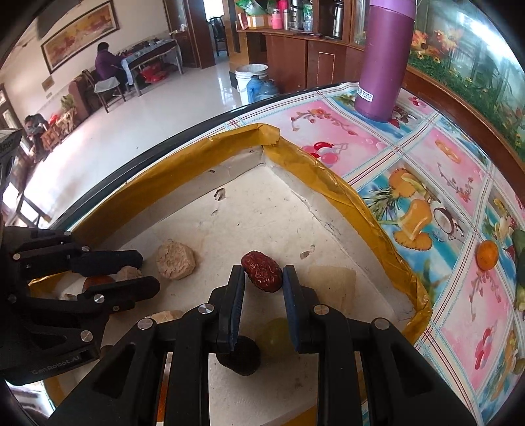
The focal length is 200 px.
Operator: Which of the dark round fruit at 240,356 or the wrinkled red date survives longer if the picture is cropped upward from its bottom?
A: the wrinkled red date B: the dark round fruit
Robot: A
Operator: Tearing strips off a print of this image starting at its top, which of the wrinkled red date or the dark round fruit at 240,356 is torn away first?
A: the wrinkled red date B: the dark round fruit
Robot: A
